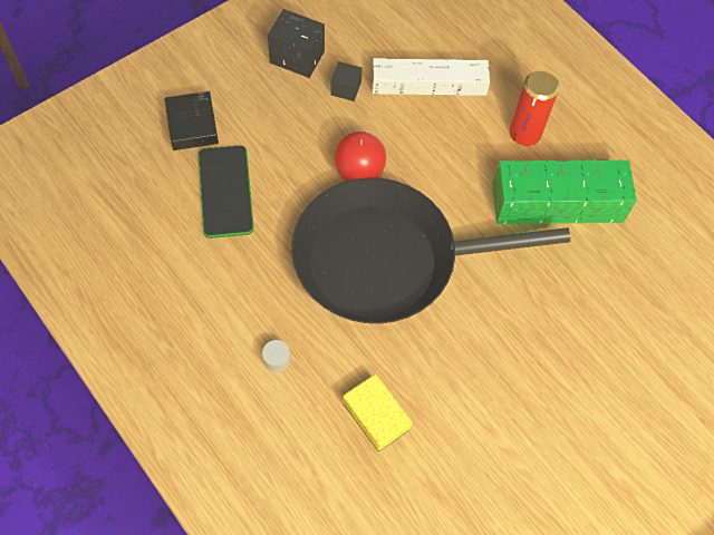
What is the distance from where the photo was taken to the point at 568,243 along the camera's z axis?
145.9 centimetres

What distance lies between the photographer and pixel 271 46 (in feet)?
5.062

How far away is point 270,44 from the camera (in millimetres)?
1539

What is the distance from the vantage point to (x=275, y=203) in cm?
147.1

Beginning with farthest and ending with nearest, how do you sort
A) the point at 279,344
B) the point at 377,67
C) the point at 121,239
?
1. the point at 377,67
2. the point at 121,239
3. the point at 279,344

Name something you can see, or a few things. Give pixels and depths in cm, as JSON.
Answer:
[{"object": "block", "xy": [346, 80], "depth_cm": 152.7}, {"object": "box", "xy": [191, 120], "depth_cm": 149.9}, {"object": "sponge", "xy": [376, 412], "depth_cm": 129.3}]

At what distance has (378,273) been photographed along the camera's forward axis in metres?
1.420

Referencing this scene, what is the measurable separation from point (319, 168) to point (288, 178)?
0.052 m

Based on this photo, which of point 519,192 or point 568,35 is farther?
point 568,35

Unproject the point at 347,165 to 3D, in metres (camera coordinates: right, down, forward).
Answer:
(-0.014, -0.154, 1.436)

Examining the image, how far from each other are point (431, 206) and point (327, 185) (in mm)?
171

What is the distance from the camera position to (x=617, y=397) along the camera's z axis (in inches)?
53.29

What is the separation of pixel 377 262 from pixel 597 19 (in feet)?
5.596

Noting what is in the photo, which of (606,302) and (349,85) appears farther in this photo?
(349,85)

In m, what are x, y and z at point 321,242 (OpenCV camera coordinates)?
(-0.053, -0.038, 1.440)

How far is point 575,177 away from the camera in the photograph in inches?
56.24

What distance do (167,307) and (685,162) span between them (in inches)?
33.30

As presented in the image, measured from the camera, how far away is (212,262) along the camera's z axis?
142.3 centimetres
